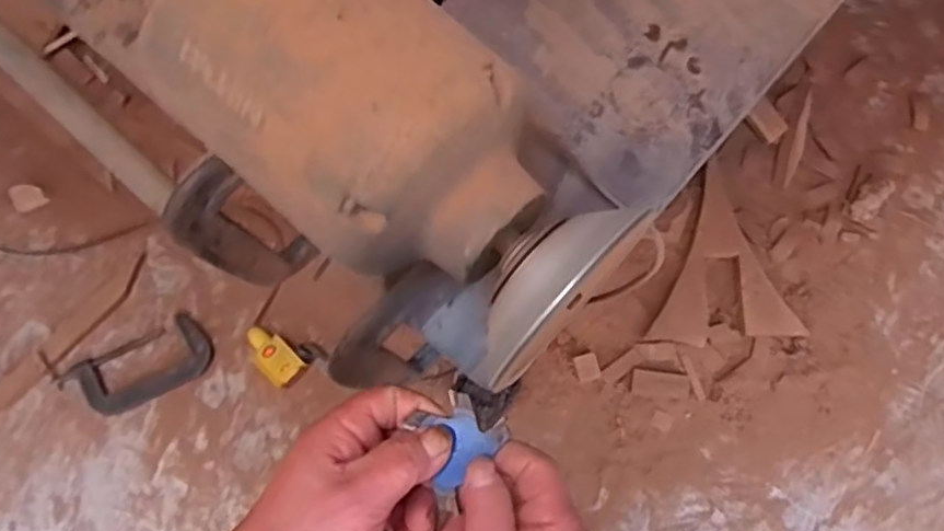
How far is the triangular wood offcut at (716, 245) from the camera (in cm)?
138.4
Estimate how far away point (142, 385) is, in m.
1.305
